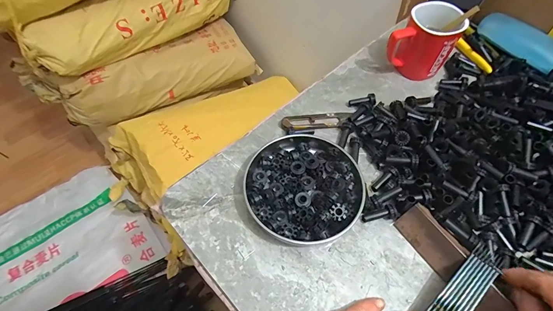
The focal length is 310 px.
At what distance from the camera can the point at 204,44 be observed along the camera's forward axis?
1.09 metres

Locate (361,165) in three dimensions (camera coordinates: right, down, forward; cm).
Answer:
(11.3, 1.3, 41.2)

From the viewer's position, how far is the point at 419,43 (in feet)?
1.51

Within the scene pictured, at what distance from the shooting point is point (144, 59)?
38.35 inches

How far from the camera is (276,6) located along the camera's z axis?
135.4cm

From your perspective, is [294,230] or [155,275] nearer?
[294,230]

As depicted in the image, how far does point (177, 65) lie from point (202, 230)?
2.626 feet

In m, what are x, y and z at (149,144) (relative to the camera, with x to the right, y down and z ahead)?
(-0.389, -0.034, 0.944)

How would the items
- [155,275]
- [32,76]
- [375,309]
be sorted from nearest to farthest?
[375,309], [32,76], [155,275]

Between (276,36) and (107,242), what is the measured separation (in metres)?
1.14

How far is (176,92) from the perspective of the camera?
106.5cm

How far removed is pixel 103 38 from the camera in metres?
0.84

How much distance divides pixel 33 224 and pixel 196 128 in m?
0.83

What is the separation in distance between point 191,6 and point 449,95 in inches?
32.86

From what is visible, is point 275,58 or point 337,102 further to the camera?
point 275,58

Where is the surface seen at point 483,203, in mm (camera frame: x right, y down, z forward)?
(245, 57, 366)

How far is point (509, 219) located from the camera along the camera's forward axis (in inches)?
14.11

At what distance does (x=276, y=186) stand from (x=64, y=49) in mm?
734

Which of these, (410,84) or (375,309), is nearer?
(375,309)

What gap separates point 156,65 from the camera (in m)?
0.98

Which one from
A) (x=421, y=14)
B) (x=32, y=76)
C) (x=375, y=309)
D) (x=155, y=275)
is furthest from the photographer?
(x=155, y=275)

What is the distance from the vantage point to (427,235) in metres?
0.35

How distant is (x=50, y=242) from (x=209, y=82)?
2.858ft
